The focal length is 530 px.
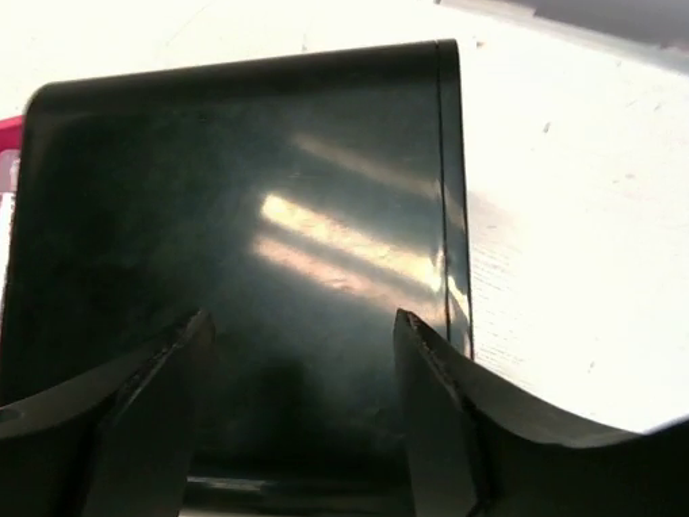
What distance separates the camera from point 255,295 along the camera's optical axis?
19.3 centimetres

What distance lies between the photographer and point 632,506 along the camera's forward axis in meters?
0.043

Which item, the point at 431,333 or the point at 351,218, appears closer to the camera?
the point at 431,333

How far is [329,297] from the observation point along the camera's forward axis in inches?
7.43

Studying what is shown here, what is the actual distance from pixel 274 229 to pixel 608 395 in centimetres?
25.5

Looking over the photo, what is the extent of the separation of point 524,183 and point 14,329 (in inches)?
12.29

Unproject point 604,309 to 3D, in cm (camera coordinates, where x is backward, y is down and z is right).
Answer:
(-34.4, 3.3, 16.7)

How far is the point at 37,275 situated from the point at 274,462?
0.123 metres

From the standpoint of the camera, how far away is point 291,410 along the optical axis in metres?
0.183

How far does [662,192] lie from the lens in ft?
1.150

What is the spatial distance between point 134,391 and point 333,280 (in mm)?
107

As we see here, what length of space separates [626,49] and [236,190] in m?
0.315

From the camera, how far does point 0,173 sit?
26.4cm

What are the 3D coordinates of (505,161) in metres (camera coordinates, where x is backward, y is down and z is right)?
(-0.371, -0.067, 0.111)

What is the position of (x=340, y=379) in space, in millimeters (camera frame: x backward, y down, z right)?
(-182, 42, -2)

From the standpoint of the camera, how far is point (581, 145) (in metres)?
0.365

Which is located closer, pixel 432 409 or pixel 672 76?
pixel 432 409

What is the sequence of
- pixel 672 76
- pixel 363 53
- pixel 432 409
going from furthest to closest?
pixel 672 76
pixel 363 53
pixel 432 409

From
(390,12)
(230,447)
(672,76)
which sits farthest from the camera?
(390,12)

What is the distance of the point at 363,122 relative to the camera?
0.651 ft

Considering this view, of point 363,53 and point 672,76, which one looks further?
point 672,76

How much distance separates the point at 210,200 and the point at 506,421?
15.5cm

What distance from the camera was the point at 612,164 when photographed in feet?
1.178
